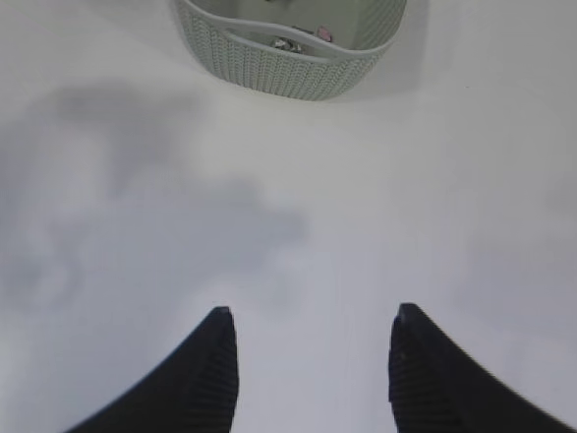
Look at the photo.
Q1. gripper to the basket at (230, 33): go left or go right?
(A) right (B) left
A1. (B) left

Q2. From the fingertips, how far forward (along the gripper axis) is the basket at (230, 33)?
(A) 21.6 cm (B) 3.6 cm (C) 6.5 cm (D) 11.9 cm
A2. (A) 21.6 cm

